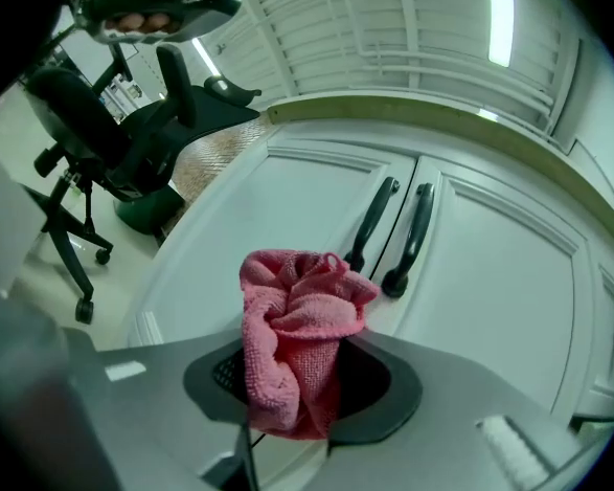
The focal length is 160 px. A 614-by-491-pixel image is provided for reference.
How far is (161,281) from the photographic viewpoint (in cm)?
20.0

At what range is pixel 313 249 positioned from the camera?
0.152 metres

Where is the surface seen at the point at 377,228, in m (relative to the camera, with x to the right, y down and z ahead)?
(0.064, -0.015, 0.137)

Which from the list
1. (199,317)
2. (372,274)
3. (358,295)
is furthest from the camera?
(199,317)

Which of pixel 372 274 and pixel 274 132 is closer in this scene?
pixel 372 274

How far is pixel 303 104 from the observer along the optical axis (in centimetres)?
27.3

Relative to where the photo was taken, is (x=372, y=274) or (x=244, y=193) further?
(x=244, y=193)

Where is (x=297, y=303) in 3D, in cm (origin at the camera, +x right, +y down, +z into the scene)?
(-0.5, 3.3, 8.8)

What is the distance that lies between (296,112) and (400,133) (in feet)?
0.780

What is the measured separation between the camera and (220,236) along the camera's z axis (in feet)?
0.668

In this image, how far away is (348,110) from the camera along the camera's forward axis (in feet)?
0.789

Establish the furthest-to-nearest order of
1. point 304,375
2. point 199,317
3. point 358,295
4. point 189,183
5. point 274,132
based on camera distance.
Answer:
point 189,183, point 274,132, point 199,317, point 358,295, point 304,375

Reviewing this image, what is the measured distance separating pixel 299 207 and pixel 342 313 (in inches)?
5.28

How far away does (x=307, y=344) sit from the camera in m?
0.074

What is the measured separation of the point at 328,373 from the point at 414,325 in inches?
2.77

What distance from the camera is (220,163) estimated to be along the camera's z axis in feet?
5.060

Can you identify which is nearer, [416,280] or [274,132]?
[416,280]

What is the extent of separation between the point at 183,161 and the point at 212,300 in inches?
143.23

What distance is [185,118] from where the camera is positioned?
0.300m

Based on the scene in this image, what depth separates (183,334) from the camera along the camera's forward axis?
14.8cm

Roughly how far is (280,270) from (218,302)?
10.3cm

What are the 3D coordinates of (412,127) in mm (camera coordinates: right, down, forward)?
(173, -192, 194)

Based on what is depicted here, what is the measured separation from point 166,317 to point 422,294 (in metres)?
0.301
